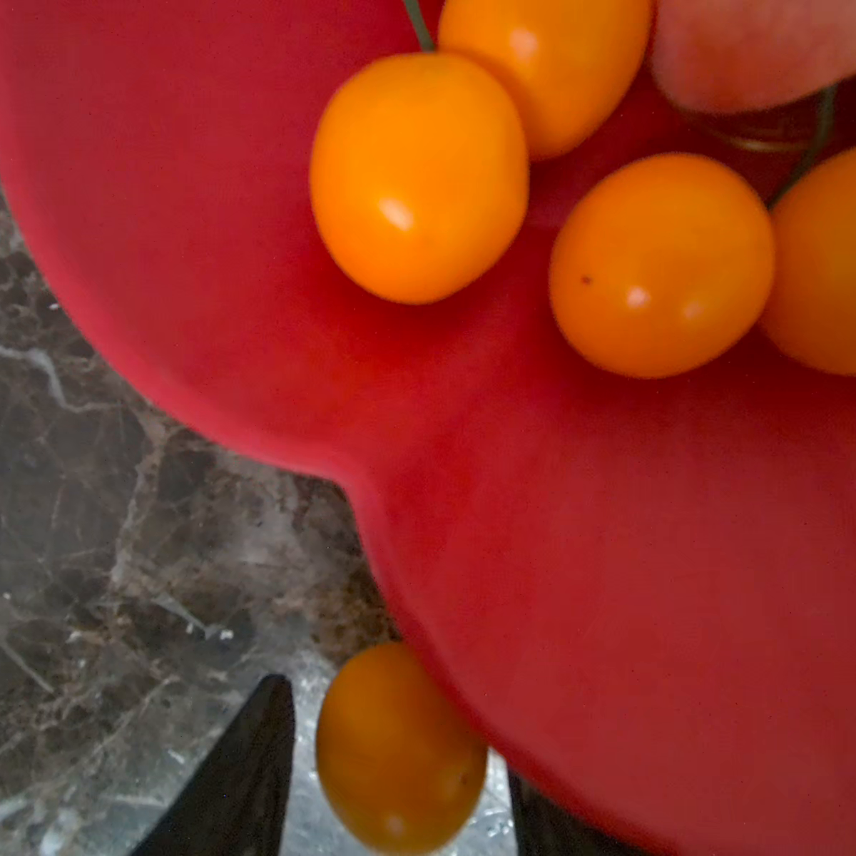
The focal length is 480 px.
- gripper-frame vertical shift to the red bowl at pixel (678, 593): 3.7 centimetres up
